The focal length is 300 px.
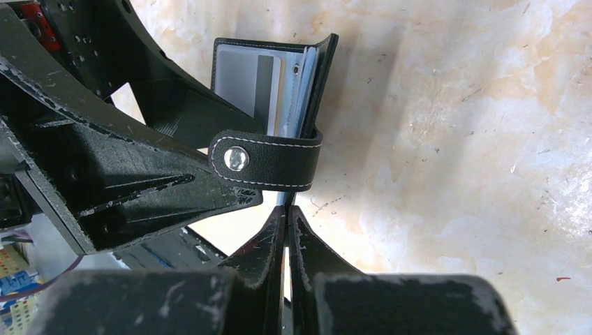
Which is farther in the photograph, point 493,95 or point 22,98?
point 493,95

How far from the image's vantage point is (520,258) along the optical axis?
150 mm

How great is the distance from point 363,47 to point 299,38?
46 mm

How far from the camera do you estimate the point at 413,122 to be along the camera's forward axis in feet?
0.545

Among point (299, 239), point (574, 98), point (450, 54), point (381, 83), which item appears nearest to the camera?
point (299, 239)

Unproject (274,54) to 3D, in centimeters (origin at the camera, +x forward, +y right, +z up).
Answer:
(20.2, -1.4, 7.7)

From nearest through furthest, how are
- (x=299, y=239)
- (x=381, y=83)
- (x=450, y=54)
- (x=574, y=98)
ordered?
(x=299, y=239)
(x=574, y=98)
(x=450, y=54)
(x=381, y=83)

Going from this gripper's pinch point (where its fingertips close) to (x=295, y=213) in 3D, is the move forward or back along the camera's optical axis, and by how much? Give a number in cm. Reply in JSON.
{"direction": "back", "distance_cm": 2.3}

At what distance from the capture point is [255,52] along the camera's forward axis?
20.9 cm

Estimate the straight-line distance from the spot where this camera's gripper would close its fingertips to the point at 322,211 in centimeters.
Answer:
6.8

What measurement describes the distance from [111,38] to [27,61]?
87 millimetres

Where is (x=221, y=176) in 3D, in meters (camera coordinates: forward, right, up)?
(0.116, -0.029, -0.003)

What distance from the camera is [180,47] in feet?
0.861

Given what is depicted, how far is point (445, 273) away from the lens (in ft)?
0.567

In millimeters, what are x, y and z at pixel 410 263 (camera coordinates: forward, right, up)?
(184, 70, -57)

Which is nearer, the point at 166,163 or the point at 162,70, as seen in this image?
the point at 166,163

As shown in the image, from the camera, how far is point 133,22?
17.5 centimetres

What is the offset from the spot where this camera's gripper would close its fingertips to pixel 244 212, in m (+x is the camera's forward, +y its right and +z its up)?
(0.110, -0.040, -0.016)

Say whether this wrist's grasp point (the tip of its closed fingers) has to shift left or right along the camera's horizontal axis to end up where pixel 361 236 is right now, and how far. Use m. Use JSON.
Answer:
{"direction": "right", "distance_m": 0.047}

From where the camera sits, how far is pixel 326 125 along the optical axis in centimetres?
19.7

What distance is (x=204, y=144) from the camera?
0.695 ft

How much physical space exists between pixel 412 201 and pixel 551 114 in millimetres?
76

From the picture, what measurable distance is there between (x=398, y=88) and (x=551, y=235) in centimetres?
10.3

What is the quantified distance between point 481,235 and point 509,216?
17mm

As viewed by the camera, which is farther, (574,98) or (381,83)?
(381,83)

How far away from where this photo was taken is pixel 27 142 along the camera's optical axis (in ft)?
0.349

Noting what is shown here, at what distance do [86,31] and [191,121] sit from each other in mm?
73
